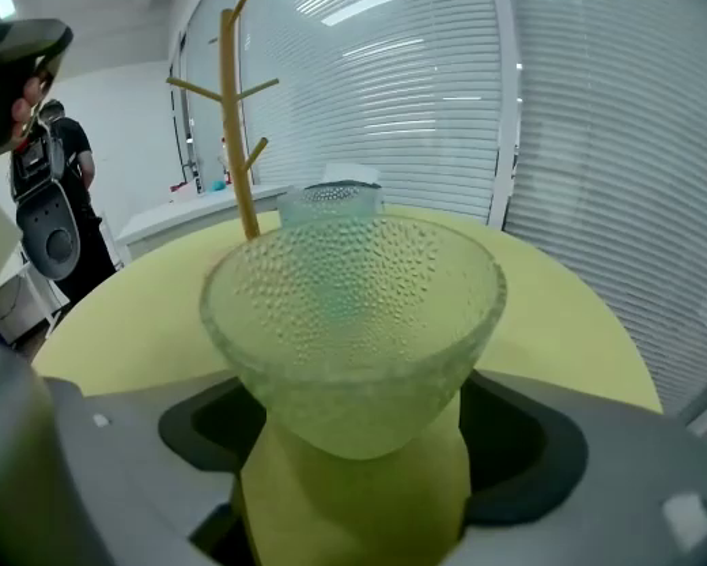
How do the surface at (360, 305) and the surface at (441, 287) compare, which is closer to the camera?
the surface at (441, 287)

Work out how far the surface at (385, 97) is from the camera's viewpoint. (Unit: centimetres) A rough figure will do.
41 centimeters

Say which is more distant from the camera: the surface at (328, 256) or the surface at (177, 265).
the surface at (177, 265)

How far is the surface at (177, 265) away from the surface at (385, 97) (centimetres)? A rough figure will do.
62 centimeters

Along the viewing direction, how far away is the surface at (511, 113) (centimetres)? A rough figure will do.
26 centimeters

What's the z-distance of the surface at (350, 182) from the camera (centimetres)? A rough figure will do.
38 centimeters

The surface at (350, 182) is how far from the surface at (328, 256) (centimetres)? A rough figure will do.
32 centimeters

